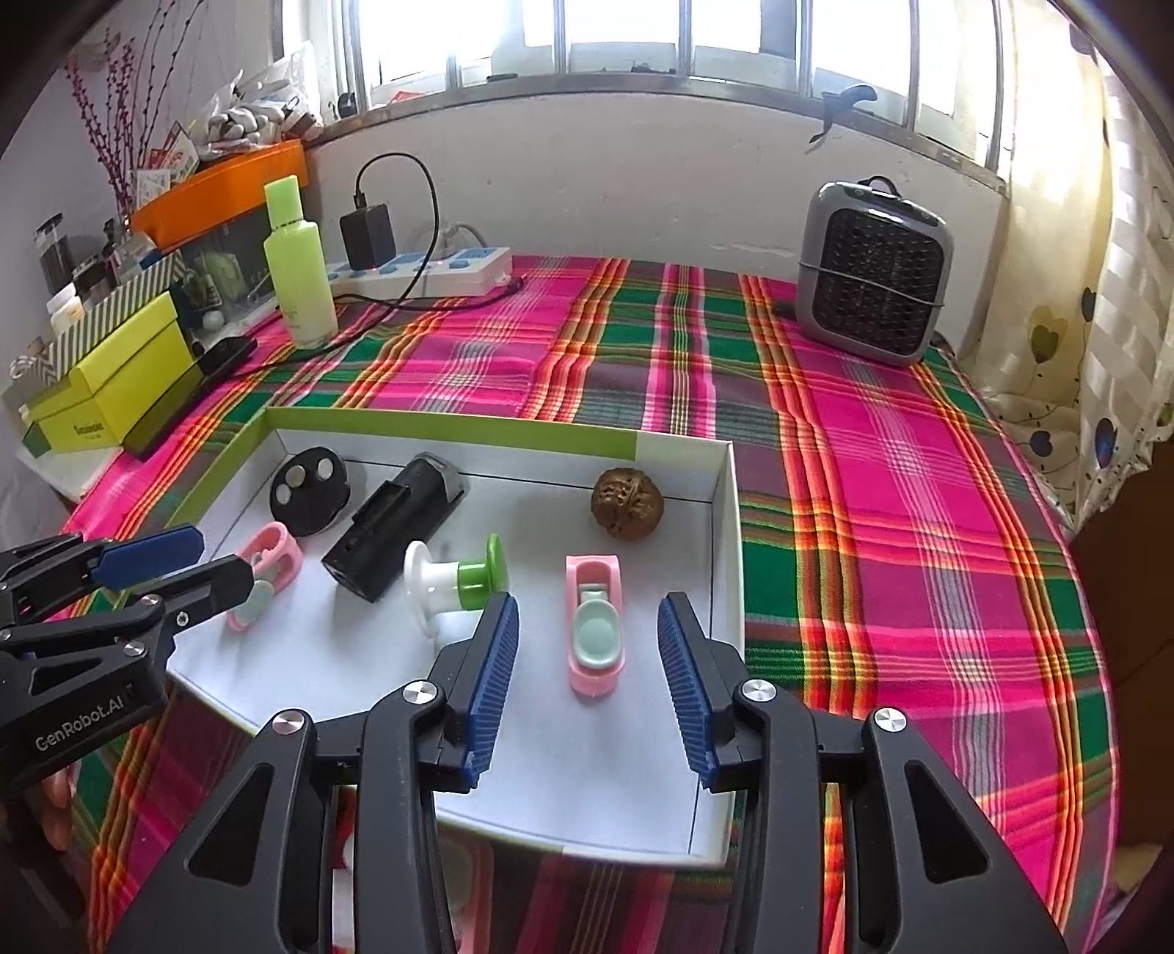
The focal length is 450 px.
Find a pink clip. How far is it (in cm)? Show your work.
Location: (593, 577)
Edge pixels: (568, 627), (621, 625)
Span in the image = √((621 − 568)² + (627 − 625)²) = 53 px
Real span ≈ 1.6 cm
Depth = focal length × real span / span in the image = 450 × 1.6 / 53 = 13.6 cm
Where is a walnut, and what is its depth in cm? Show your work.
Location: (625, 498)
Edge pixels: (601, 476), (652, 530)
Span in the image = √((652 − 601)² + (530 − 476)²) = 74 px
Real span ≈ 2.9 cm
Depth = focal length × real span / span in the image = 450 × 2.9 / 74 = 17.6 cm
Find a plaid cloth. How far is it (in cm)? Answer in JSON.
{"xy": [910, 574], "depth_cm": 16.1}
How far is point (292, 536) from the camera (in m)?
0.173
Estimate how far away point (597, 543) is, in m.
0.179
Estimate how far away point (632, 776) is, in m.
0.118
